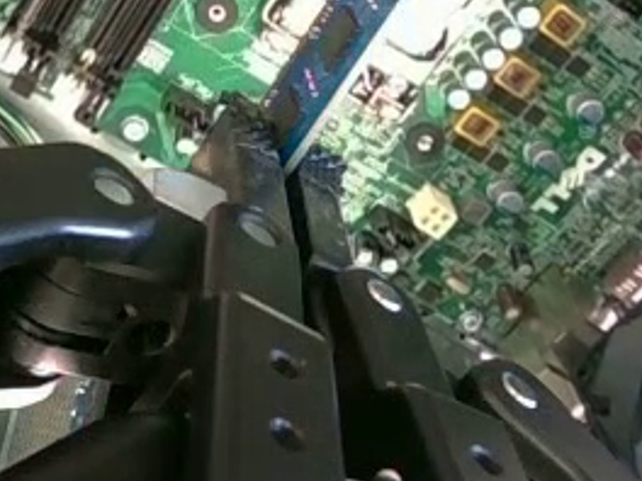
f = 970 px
Of the point at 256,365 and the green motherboard at 631,54, the one with the larger depth is the green motherboard at 631,54.
Of the point at 215,477 and the point at 614,304, the one with the larger depth is the point at 614,304.
Of the point at 132,355 and the point at 137,127, the one with the larger depth is the point at 137,127.
